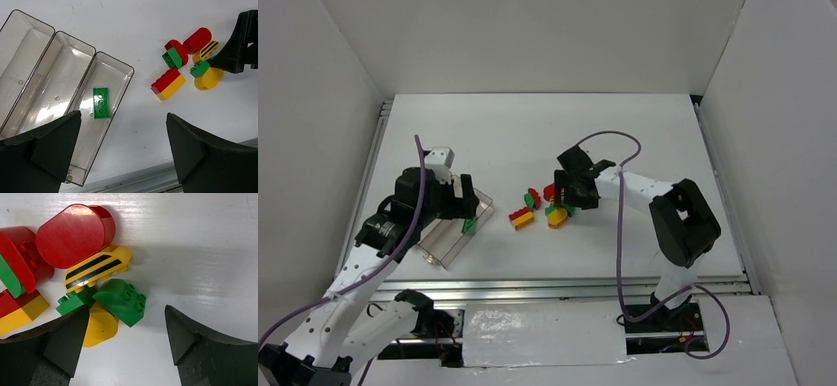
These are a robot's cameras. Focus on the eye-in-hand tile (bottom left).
Q1. I need to know: is the green brick near <72, 302> over 0.093 metres from the camera? (Y/N)
A1. Y

Q2. I need to know: is the green rounded lego near <121, 301> over 0.06 metres from the camera? (Y/N)
A2. Y

Q3. I need to know: is the striped yellow wedge near <94, 269> over 0.07 metres from the camera? (Y/N)
A3. Y

Q4. I need to know: is pixel <77, 248> over 0.2 metres from the camera? (Y/N)
A4. N

Q5. I need to know: is pixel <49, 233> over 0.2 metres from the camera? (Y/N)
A5. N

Q6. I need to know: is pixel <45, 211> over 0.06 metres from the camera? (Y/N)
A6. Y

Q7. Distance of pixel <67, 207> from the lens?
A7. Approx. 0.113 metres

Q8. From where this photo was taken, how far away is pixel <233, 244>?
A8. Approx. 0.134 metres

